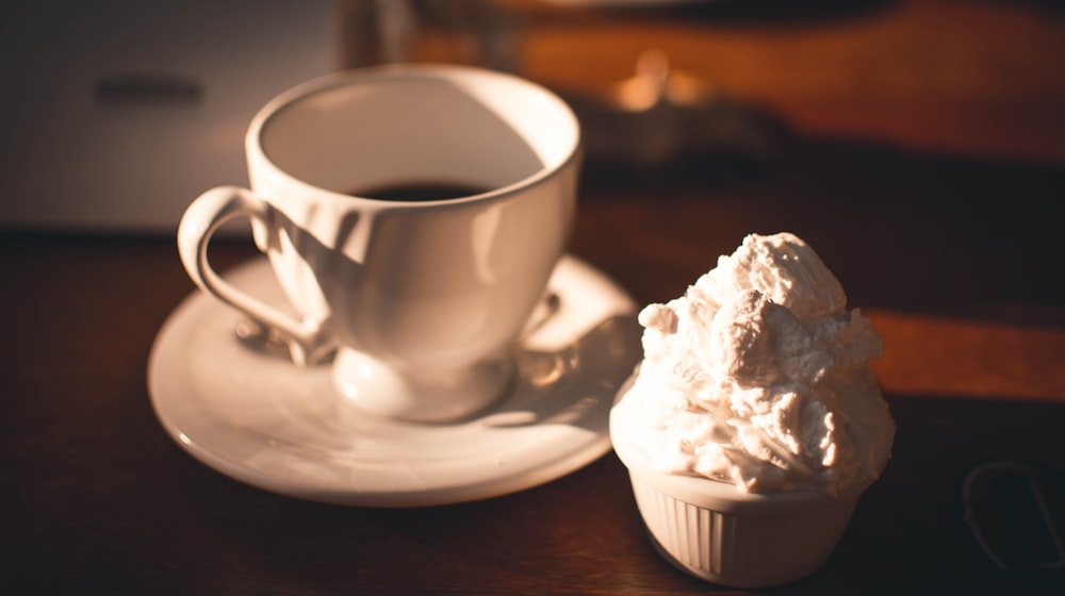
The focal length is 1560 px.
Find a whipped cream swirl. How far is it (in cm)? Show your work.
Position in the image: (758, 378)
Endpoints: (635, 374), (875, 384)
Size in pixels = √((875 − 635)² + (384 − 374)²) = 240 px
True size ≈ 5.9 cm
Depth = focal length × true size / size in pixels = 1560 × 5.9 / 240 = 38.4 cm
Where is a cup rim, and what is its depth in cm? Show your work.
Position in the image: (402, 72)
Endpoints: (248, 127), (580, 130)
Size in pixels = √((580 − 248)² + (130 − 127)²) = 332 px
True size ≈ 9.7 cm
Depth = focal length × true size / size in pixels = 1560 × 9.7 / 332 = 45.6 cm
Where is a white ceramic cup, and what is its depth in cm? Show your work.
Position in the image: (402, 253)
Endpoints: (251, 317), (577, 126)
Size in pixels = √((577 − 251)² + (317 − 126)²) = 378 px
True size ≈ 10.7 cm
Depth = focal length × true size / size in pixels = 1560 × 10.7 / 378 = 44.2 cm
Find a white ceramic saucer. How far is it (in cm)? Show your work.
Position in the image: (387, 452)
Endpoints: (157, 414), (612, 397)
Size in pixels = √((612 − 157)² + (414 − 397)²) = 455 px
True size ≈ 12.9 cm
Depth = focal length × true size / size in pixels = 1560 × 12.9 / 455 = 44.2 cm
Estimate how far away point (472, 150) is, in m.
0.49
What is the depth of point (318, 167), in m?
0.47
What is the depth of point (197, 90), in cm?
52.5
